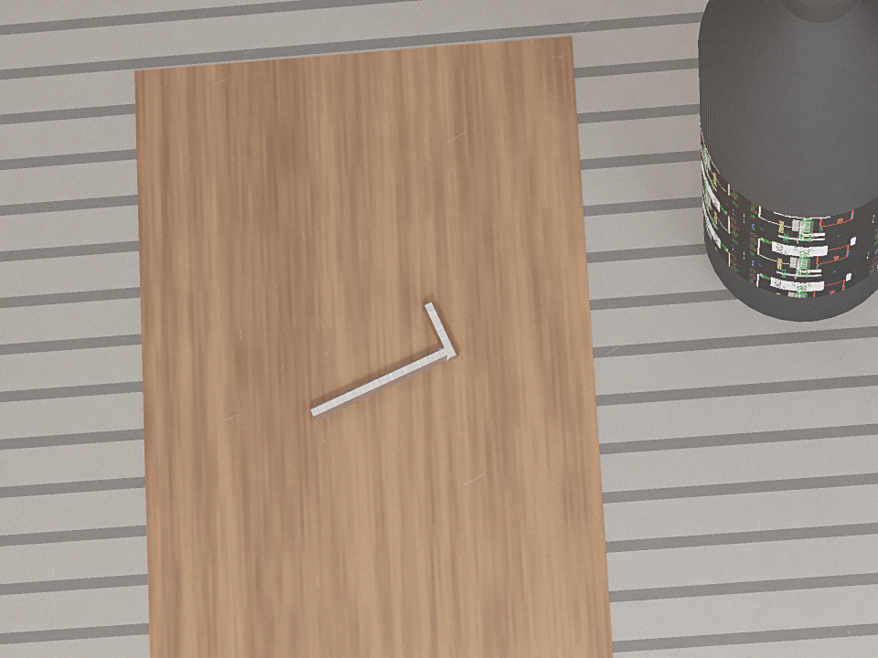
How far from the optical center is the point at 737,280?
4.496 ft

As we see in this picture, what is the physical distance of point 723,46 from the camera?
1167mm

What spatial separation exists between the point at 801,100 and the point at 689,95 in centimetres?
27.7

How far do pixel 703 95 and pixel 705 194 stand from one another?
0.127 metres

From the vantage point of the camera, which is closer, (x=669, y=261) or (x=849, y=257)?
(x=849, y=257)

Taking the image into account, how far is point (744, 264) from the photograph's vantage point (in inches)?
52.74

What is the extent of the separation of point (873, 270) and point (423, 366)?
0.203 m

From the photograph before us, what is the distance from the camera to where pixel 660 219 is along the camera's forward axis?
55.59 inches

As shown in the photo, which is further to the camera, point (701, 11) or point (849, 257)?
point (701, 11)

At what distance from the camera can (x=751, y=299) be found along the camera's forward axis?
138.3cm

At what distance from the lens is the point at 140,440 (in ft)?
4.615

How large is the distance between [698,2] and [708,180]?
0.172 m

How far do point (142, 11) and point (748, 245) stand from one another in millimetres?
328

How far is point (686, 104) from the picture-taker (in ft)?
4.676

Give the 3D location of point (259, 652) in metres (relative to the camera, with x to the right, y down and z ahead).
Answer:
(-0.079, 0.142, 1.375)

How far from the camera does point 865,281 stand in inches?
53.54

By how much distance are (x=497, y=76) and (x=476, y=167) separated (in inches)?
1.76

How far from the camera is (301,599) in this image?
1.380 metres

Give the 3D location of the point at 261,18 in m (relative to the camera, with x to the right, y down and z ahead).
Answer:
(-0.082, -0.144, 1.455)

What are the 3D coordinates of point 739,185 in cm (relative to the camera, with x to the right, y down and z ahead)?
(11.9, -5.7, 124.0)
